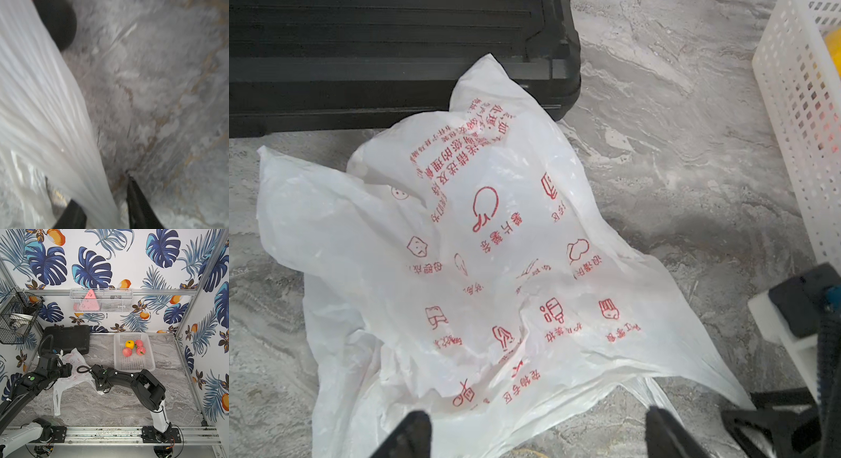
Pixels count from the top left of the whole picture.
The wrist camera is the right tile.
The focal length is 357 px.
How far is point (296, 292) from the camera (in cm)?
29.0
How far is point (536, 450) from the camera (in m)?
0.27
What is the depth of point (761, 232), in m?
0.36
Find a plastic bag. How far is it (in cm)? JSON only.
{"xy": [480, 259], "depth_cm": 25.5}
